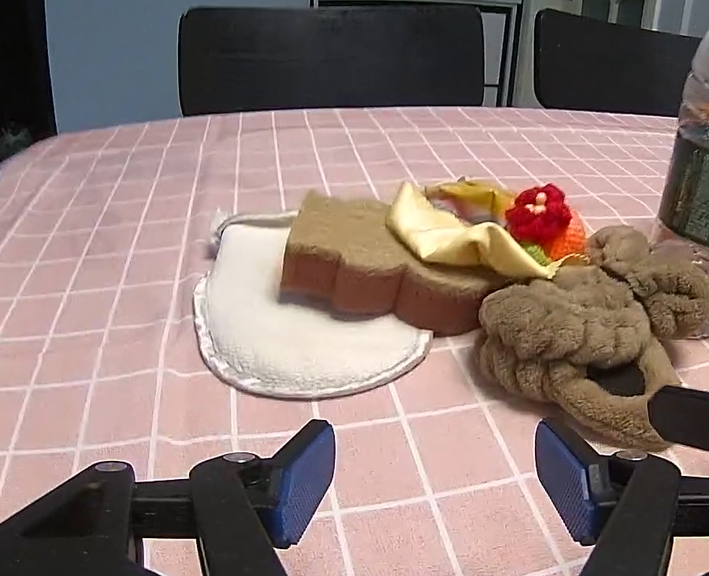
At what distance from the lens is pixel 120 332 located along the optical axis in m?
0.321

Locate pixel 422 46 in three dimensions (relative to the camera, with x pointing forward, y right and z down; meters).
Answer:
(0.740, 0.084, -0.323)

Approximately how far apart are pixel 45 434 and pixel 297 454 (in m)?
0.193

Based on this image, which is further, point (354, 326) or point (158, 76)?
point (158, 76)

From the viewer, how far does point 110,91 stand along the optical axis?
1839mm

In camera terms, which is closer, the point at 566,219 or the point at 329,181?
the point at 566,219

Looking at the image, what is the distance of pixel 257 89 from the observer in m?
0.714

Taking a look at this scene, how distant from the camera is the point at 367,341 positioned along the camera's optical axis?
30.9cm

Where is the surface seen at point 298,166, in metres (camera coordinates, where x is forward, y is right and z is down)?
(0.533, -0.053, -0.111)

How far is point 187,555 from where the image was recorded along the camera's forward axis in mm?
202

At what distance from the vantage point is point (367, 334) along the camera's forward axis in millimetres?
312

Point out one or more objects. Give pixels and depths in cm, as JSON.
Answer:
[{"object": "pink checked worktop", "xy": [37, 269], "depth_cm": 38.0}]

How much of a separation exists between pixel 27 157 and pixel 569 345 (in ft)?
1.975

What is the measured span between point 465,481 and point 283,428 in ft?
0.278

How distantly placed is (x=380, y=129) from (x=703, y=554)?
53.3cm

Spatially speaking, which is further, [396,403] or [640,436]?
[396,403]

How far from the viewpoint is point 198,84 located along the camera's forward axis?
70.4cm

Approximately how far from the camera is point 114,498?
0.087 meters
